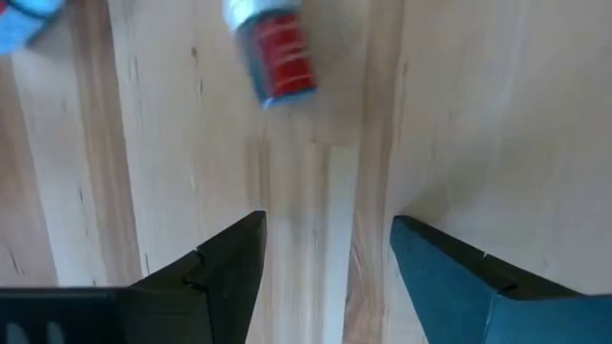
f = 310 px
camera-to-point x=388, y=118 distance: 94 mm
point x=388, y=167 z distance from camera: 97 mm
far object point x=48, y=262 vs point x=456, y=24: point x=48, y=262
